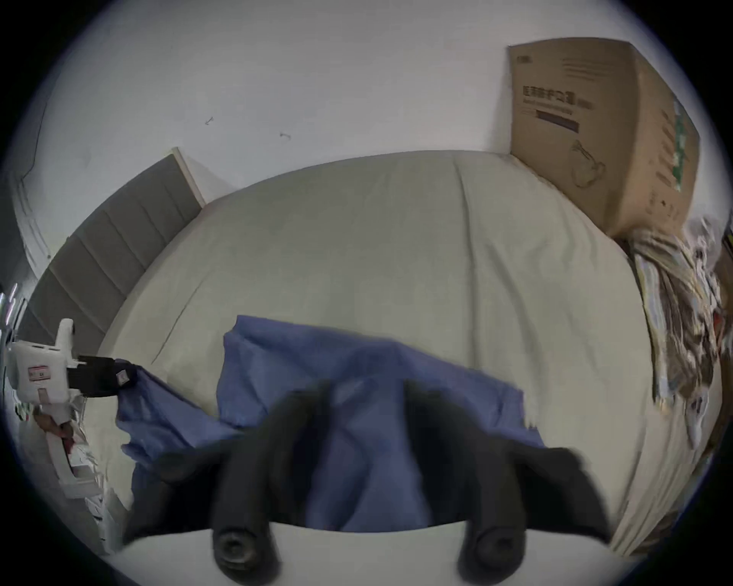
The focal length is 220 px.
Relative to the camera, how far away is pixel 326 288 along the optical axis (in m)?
0.29

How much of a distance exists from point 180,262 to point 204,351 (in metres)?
0.41

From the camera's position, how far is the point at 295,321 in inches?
10.36

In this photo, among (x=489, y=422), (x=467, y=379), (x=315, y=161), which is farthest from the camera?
(x=315, y=161)

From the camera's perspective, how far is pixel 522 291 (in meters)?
0.23

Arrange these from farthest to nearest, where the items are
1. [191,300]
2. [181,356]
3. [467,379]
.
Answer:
[191,300] > [181,356] > [467,379]

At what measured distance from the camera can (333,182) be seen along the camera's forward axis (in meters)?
0.58

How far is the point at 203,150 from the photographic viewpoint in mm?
685

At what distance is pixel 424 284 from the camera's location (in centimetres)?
26.7

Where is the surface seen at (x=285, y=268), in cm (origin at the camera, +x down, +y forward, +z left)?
(-4.1, 34.0, 13.3)

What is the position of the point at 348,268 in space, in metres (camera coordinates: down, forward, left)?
(-0.037, 0.311, 0.025)

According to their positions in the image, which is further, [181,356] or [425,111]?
[425,111]

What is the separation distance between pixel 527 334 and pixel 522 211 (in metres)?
0.29

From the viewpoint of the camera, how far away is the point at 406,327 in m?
0.23

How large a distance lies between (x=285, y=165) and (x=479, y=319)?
0.94 meters

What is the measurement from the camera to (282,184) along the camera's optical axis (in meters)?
0.68

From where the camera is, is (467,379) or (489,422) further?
(467,379)

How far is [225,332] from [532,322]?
40.4cm

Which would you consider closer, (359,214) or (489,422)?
(489,422)

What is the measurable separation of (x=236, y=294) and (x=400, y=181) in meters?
0.45

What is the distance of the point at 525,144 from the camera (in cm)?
52.5

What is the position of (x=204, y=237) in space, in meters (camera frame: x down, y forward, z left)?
(-0.177, 0.543, 0.508)

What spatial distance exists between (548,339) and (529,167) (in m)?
0.71
